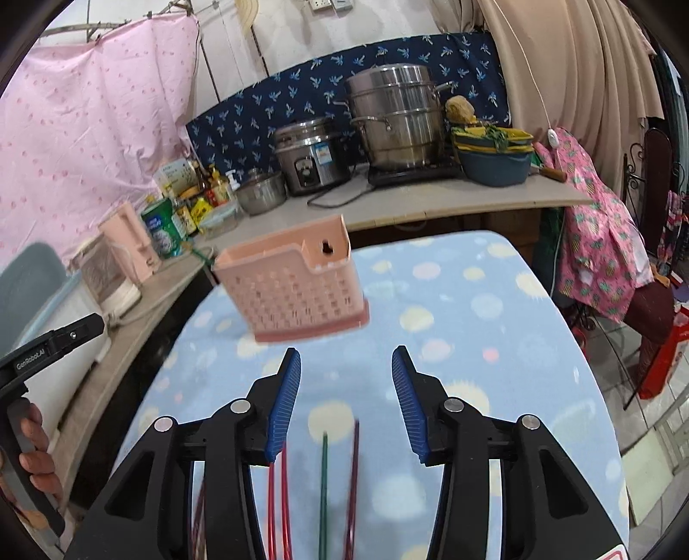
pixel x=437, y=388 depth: 3 in
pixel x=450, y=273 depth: 16 in
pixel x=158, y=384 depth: 15 in
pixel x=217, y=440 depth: 2 in
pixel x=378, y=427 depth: 10 in
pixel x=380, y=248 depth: 21 in
